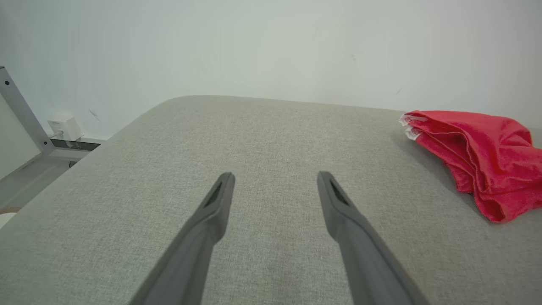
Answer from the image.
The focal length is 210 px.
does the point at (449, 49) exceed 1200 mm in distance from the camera nope
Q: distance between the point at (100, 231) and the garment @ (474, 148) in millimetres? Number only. 379
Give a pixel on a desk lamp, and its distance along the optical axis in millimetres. no desk lamp visible
